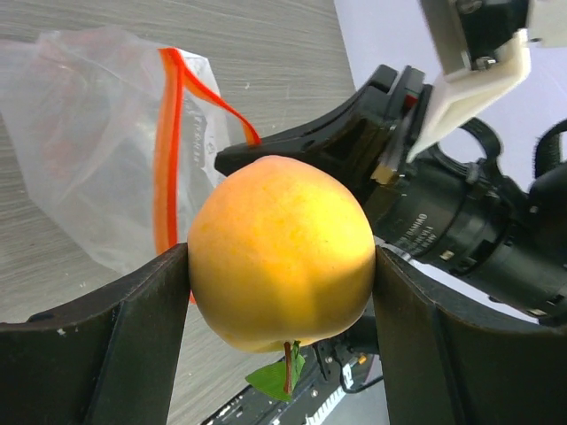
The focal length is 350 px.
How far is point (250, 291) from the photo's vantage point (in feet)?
0.38

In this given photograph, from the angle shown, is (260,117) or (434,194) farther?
(260,117)

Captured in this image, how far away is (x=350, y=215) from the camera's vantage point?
0.12 meters

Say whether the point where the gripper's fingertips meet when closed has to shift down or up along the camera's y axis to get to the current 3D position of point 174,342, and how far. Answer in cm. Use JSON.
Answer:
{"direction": "down", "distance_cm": 2.8}

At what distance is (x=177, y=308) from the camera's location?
0.12 m

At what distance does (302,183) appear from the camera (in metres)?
0.12

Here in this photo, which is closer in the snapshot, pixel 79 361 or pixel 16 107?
pixel 79 361

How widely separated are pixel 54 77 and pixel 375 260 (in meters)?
0.36

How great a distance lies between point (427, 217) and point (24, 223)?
32.4 cm

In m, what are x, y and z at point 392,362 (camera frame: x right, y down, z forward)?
(0.035, 0.047, 0.110)

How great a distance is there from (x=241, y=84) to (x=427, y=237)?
1.367 ft

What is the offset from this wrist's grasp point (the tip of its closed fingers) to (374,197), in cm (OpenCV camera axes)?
(4.5, -2.4, 1.4)

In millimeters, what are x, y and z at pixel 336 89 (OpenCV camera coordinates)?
(106, -252, 702)

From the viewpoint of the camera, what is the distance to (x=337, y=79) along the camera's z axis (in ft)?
2.33

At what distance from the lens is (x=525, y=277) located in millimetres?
167

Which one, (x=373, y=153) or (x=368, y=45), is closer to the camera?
(x=373, y=153)

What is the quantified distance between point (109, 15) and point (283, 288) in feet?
1.34

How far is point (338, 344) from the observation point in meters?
0.58

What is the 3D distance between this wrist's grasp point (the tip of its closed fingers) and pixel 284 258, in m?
0.03

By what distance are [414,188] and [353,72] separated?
0.67 meters

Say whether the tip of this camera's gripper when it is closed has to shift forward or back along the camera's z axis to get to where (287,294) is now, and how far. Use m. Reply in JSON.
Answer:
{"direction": "back", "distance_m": 0.034}

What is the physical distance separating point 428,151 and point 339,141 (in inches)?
1.87

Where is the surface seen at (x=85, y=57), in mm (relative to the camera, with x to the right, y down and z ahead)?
(-204, -161, 354)

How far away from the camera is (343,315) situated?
123 millimetres

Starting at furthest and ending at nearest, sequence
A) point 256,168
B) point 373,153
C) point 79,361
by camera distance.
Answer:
point 373,153
point 256,168
point 79,361

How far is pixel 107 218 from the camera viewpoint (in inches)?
13.54

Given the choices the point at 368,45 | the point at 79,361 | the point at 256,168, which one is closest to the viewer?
the point at 79,361
